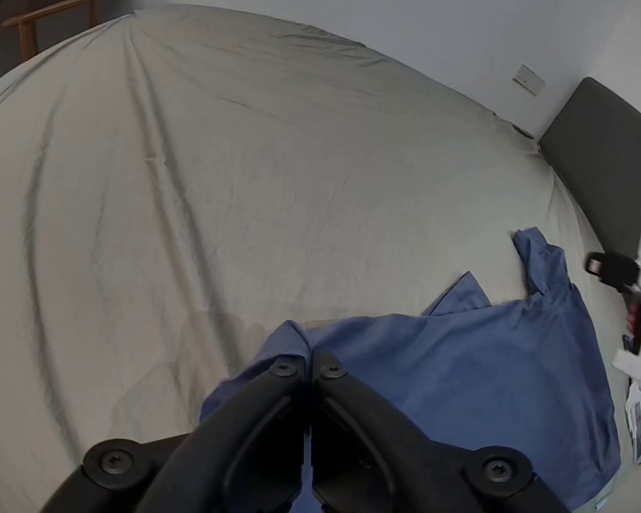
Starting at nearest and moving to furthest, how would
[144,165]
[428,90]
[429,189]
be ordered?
[144,165] < [429,189] < [428,90]

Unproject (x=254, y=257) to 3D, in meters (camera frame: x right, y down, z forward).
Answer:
(-0.064, 0.002, 0.260)

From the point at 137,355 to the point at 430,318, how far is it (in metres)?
0.282

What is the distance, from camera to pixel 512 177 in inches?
24.24

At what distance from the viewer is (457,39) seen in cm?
83.5

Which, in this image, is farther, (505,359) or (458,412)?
(505,359)

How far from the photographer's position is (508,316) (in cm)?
32.5

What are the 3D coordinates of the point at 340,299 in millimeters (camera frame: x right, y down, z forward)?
(20, 42, 266)

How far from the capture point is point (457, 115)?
749 mm

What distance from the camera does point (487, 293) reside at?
34.0cm

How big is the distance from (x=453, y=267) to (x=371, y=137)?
0.881 ft

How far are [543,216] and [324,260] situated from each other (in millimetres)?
646

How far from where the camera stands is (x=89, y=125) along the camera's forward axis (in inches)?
10.67

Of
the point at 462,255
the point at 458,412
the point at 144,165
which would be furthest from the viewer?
the point at 462,255

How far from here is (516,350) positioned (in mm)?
300

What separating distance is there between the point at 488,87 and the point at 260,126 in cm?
122.5

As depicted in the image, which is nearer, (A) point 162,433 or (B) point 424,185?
(A) point 162,433

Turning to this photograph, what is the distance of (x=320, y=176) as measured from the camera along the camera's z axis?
1.162 feet

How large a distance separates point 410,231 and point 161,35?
81.8 cm

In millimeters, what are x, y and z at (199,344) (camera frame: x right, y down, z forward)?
(-96, 73, 202)

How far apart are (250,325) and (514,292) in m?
0.383

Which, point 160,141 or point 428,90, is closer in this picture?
point 160,141

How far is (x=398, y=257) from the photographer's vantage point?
0.320 m
